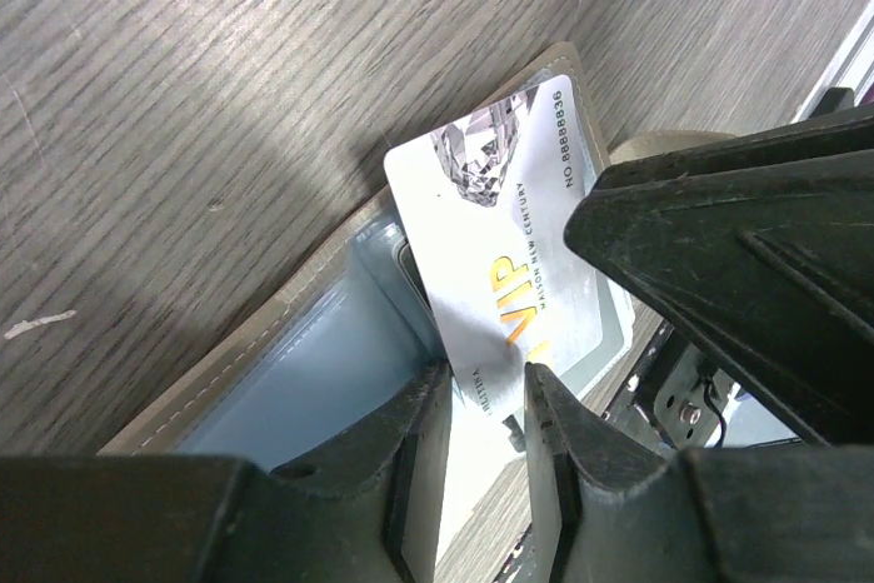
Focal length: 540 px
**Question:** Is the pointing axis of your fingers within 3 centimetres of the white credit card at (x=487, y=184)? Write 1 for yes and 0 for no.
**Answer:** 0

